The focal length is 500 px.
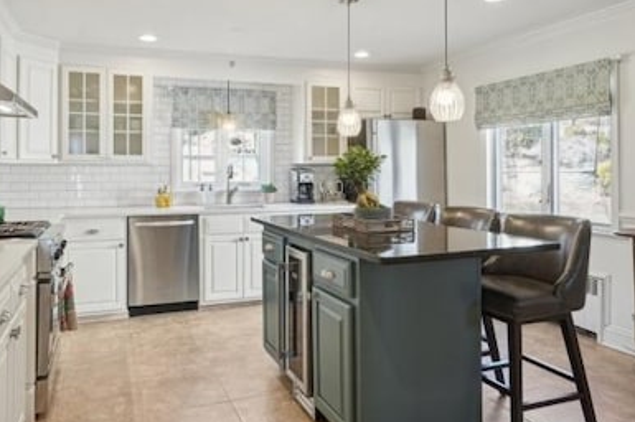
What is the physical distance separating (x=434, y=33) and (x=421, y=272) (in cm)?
293

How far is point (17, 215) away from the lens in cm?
427

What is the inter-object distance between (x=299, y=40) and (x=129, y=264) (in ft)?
8.20

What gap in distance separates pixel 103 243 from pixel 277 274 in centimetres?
203

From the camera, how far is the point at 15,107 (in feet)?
9.08

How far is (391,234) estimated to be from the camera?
99.6 inches

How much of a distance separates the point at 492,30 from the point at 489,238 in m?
2.60

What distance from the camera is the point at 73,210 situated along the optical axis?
14.1ft

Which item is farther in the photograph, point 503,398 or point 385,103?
point 385,103

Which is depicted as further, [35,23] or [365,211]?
[35,23]

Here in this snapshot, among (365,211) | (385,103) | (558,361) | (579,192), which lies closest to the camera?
(365,211)

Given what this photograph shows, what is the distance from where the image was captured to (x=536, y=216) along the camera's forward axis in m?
2.73

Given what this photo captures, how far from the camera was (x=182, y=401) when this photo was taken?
9.32ft

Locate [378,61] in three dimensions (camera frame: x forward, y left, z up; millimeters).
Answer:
(5435, -651, 1638)

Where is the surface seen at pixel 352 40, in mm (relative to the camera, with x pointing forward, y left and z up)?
(4503, -305, 1561)

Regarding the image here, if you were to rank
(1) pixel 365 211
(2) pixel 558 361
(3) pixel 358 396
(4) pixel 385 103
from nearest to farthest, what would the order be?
(3) pixel 358 396 < (1) pixel 365 211 < (2) pixel 558 361 < (4) pixel 385 103

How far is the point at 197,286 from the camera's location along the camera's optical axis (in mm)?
4554

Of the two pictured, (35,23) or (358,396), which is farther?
(35,23)

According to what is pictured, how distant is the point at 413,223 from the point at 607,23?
2406 mm

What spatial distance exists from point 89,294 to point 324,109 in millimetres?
2974

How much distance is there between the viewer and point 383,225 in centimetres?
257

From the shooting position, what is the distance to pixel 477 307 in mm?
2262

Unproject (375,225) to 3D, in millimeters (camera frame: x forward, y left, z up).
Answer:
(2557, -280, -64)
